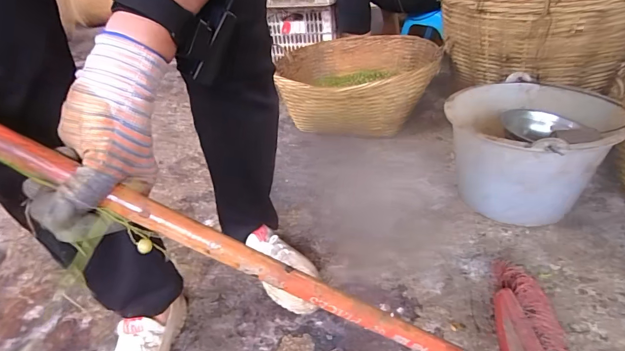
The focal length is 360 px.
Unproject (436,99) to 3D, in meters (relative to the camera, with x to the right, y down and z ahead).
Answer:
(0.438, -0.267, 1.267)

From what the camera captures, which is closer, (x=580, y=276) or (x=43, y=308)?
(x=580, y=276)

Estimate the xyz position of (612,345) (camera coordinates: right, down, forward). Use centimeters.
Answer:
(42.8, 24.2, 51.1)

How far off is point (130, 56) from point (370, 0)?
3.958ft

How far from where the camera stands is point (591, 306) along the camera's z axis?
56.1 centimetres

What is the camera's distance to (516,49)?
0.882 metres

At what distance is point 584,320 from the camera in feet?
1.786

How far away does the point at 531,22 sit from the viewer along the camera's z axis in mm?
822

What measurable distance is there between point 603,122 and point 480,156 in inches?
8.94

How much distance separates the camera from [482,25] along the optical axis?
92.0 cm

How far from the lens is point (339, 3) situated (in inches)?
52.16

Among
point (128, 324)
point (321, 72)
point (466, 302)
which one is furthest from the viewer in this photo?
point (321, 72)

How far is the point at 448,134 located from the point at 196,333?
85.7cm

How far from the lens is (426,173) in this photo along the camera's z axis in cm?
90.9

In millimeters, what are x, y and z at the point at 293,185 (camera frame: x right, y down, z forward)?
(-48, 26, 920)

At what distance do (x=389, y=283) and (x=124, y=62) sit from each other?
1.776 ft

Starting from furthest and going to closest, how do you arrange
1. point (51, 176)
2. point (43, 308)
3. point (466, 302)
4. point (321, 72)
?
point (321, 72) > point (43, 308) > point (466, 302) > point (51, 176)

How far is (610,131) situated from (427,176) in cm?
37.7

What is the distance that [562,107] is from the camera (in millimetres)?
717

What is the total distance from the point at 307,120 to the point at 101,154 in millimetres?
805

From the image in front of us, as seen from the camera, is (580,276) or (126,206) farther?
(580,276)

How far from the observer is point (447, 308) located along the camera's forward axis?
1.938 ft

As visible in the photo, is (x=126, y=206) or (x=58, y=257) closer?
(x=126, y=206)
